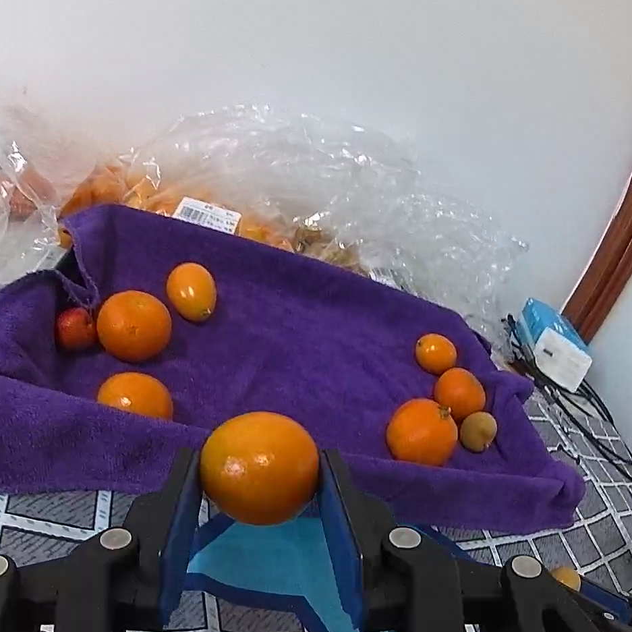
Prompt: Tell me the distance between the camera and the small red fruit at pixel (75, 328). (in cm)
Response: 19.3cm

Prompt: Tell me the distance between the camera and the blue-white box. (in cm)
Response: 42.4cm

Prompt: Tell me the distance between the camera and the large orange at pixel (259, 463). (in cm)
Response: 10.2cm

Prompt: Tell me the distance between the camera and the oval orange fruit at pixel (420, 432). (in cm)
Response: 21.0cm

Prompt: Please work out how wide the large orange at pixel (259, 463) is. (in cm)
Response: 3.2cm

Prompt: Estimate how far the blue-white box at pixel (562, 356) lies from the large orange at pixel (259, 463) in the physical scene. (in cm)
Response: 50.4cm

